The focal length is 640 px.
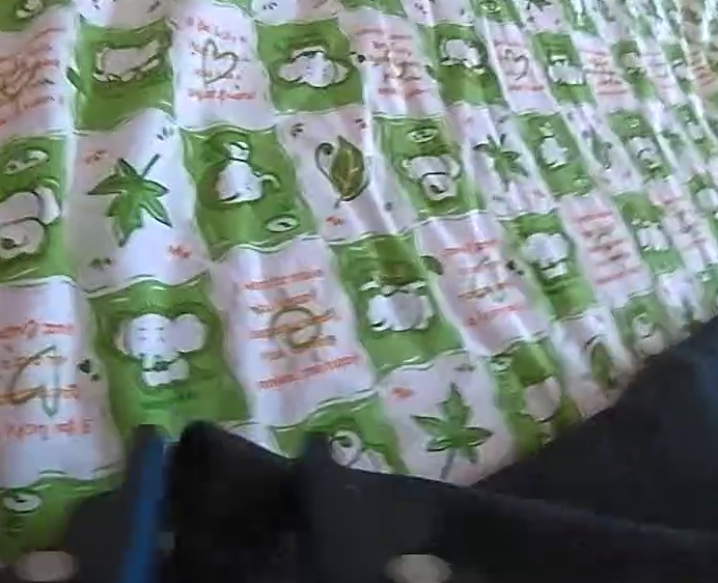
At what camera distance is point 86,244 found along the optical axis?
0.573 feet

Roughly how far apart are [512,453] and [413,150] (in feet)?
0.40

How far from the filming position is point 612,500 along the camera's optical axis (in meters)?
0.20

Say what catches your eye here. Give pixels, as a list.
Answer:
- pants (712, 416)

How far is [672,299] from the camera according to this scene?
0.29 metres

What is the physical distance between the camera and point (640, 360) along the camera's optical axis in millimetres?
265

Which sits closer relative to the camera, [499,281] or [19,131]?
[19,131]

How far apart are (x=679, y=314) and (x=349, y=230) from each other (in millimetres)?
182

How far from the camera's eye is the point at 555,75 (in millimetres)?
318

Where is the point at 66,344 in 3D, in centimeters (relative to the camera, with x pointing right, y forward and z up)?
(-8.0, 16.3, -1.5)

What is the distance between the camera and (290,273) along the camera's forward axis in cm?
20.4

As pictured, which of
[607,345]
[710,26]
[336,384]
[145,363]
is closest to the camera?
[145,363]

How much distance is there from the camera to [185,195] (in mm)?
196

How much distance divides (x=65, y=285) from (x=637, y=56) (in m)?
0.38

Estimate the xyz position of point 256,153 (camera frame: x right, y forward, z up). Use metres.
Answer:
(-0.035, 0.216, 0.048)

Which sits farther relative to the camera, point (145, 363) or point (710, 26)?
point (710, 26)

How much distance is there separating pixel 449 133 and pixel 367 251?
76mm

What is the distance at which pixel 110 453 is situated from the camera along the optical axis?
0.16m
